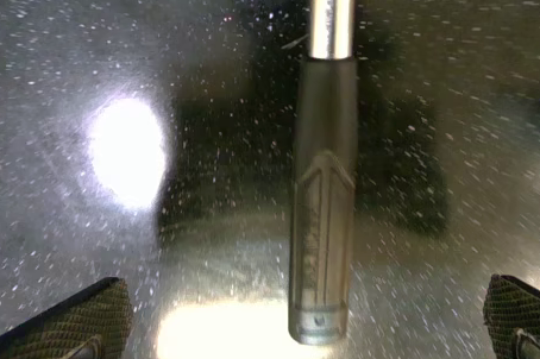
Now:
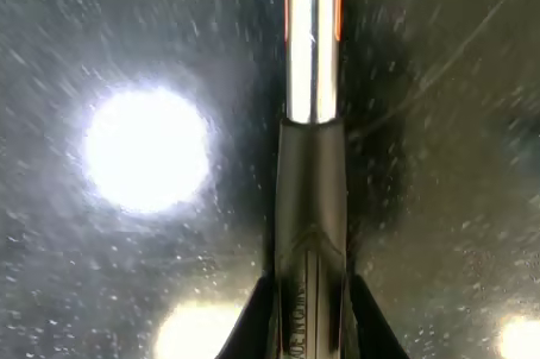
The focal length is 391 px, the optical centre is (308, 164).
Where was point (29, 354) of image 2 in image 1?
[15, 287]
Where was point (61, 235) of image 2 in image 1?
[33, 166]
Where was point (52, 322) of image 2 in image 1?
[34, 253]
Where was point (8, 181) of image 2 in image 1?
out of view
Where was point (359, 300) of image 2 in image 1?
on the gripper
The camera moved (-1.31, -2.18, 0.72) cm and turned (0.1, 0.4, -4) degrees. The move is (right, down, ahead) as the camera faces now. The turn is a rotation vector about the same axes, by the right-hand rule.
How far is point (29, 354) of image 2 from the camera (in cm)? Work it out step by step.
Same point in image 1: (15, 287)
Lens distortion: small
Corrected for the turn = (15, 287) rotated by (-0.1, -0.4, 4) degrees = (3, 267)
Shift in y = 267 - 354 = -87 px
Pixels from centre = 267 - 164 = 103 px
Depth = (focal length * move down - pixels from centre * move ahead) / shift = (391 * (-2.18) - 103 * 0.72) / (-87) = (-852.38 - 74.16) / (-87) = -926.54 / (-87) = 10.6 cm
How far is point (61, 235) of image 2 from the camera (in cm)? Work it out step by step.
Same point in image 1: (33, 166)
Lens distortion: small
Corrected for the turn = (33, 166) rotated by (-0.1, -0.4, 4) degrees = (29, 147)
Shift in y = 147 - 235 = -88 px
Pixels from centre = 147 - 164 = -17 px
Depth = (focal length * move down - pixels from centre * move ahead) / shift = (391 * (-2.18) - (-17) * 0.72) / (-88) = (-852.38 - (-12.24)) / (-88) = -840.14 / (-88) = 9.5 cm
